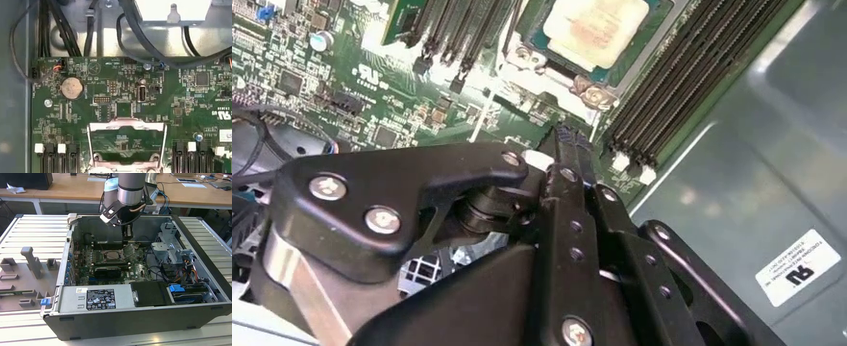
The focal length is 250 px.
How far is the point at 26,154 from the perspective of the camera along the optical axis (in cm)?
22.6

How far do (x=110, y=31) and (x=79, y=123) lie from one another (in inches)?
3.82

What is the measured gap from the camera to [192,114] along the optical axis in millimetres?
232

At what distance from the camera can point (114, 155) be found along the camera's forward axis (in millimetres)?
231

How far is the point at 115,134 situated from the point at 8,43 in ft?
0.399

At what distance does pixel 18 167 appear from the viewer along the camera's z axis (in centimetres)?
21.0

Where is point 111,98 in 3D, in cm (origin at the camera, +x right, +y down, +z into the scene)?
(-0.4, 1.1, 23.4)

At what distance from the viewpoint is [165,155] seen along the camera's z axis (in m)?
0.231

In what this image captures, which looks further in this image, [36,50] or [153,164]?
[36,50]

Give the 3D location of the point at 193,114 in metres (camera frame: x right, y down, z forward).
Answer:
(0.073, 0.027, 0.232)

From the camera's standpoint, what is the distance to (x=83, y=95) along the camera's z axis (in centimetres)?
23.5

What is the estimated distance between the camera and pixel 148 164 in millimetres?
224

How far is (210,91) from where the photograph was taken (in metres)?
0.233

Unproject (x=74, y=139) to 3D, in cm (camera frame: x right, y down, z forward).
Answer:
(-3.9, 5.1, 23.3)

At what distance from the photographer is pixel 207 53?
0.809 feet

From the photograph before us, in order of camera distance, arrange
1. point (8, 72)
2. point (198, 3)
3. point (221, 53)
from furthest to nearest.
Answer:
1. point (221, 53)
2. point (8, 72)
3. point (198, 3)

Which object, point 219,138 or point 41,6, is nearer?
point 219,138

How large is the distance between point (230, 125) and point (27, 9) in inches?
8.31

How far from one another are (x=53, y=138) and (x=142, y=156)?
0.283ft

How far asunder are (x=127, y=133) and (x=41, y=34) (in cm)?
13.2

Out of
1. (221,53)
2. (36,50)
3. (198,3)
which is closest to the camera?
(198,3)
